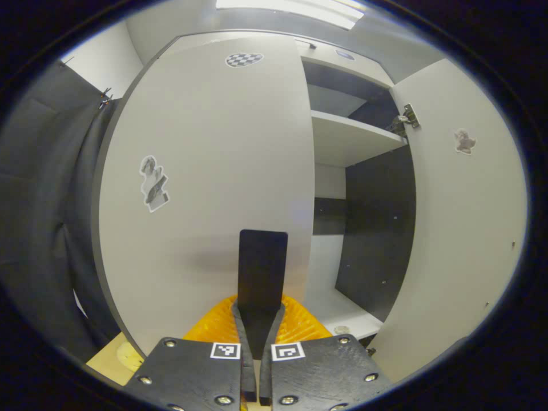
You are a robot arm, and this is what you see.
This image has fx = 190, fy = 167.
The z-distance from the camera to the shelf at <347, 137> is 0.31m.
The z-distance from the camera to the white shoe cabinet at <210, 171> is 0.15m.
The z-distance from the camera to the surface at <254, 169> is 0.16m.
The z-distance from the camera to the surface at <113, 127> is 0.13m.
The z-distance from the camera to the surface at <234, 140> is 0.15m.
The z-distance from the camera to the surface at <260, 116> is 0.16m.
